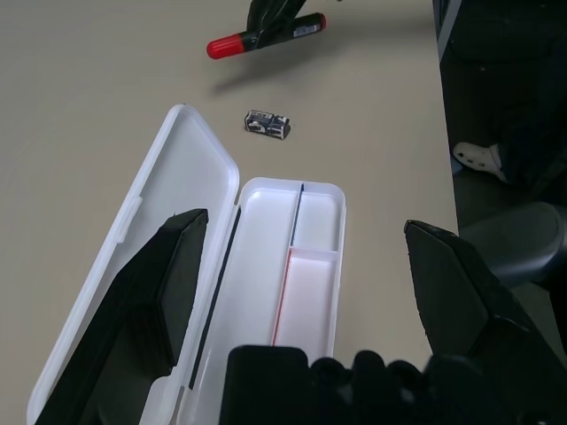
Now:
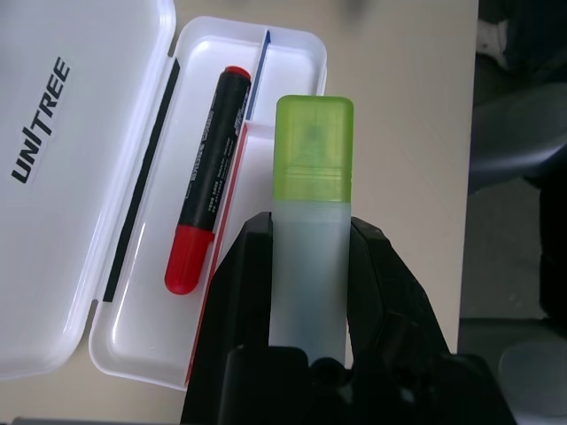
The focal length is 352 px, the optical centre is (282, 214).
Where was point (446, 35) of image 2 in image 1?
[431, 177]
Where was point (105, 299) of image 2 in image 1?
[189, 386]
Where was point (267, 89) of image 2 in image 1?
[303, 223]
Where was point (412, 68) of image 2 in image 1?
[409, 202]
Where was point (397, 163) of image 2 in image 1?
[406, 272]
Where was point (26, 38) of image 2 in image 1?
[161, 205]
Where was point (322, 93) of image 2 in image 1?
[343, 223]
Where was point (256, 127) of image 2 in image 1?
[297, 250]
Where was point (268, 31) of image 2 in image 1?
[303, 183]
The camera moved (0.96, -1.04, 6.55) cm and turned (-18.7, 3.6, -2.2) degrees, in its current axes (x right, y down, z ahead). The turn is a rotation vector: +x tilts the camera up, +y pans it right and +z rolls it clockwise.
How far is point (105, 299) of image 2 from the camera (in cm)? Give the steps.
Same point in image 1: (189, 386)
Lens distortion: small
Without the rotation = (189, 386) rotated by (18.7, -3.6, 2.2) degrees = (171, 257)
Parallax in x = 171 - 105 = 66 px
Pixels from centre = 171 - 282 = -111 px
Depth = (focal length * move right - pixels from centre * move ahead) / parallax = (352 * 0.96 - (-111) * 6.55) / 66 = (337.92 - (-727.05)) / 66 = 1064.97 / 66 = 16.1 cm
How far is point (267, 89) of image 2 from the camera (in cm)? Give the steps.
Same point in image 1: (303, 223)
Lens distortion: small
Without the rotation = (303, 223) rotated by (18.7, -3.6, 2.2) degrees = (283, 105)
Parallax in x = 283 - 267 = 16 px
Pixels from centre = 283 - 282 = 1 px
Depth = (focal length * move right - pixels from centre * move ahead) / parallax = (352 * 0.96 - 1 * 6.55) / 16 = (337.92 - 6.55) / 16 = 331.37 / 16 = 20.7 cm
